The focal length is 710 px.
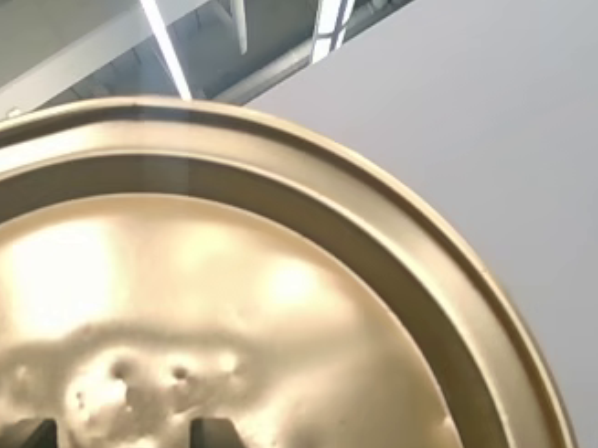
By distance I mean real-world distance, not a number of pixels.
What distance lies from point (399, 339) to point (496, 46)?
1.543ft

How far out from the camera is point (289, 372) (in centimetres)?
14.5

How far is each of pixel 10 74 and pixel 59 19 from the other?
41.7cm

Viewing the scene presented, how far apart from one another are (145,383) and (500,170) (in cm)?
42.3

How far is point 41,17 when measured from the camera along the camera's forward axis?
117.47 inches

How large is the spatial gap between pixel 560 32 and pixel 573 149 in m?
0.107

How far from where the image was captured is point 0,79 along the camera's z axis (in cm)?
324.8

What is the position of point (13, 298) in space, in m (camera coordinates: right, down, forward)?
(-0.060, 0.016, 0.143)

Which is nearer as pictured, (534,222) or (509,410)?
(509,410)

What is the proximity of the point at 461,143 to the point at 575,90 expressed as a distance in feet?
0.291

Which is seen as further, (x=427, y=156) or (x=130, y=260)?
(x=427, y=156)

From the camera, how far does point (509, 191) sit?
0.513 meters

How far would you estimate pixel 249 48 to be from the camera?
4.157 metres

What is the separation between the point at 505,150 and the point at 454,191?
47 mm

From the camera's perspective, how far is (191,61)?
3979 mm

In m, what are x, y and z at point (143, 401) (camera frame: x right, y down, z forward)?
(-0.031, 0.036, 0.139)

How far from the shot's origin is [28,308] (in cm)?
14.3

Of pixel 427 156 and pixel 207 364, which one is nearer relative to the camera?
pixel 207 364

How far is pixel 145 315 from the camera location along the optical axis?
0.478 ft

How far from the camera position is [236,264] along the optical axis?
0.153 m

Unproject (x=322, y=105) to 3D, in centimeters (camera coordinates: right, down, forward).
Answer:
(1.7, -9.4, 58.3)
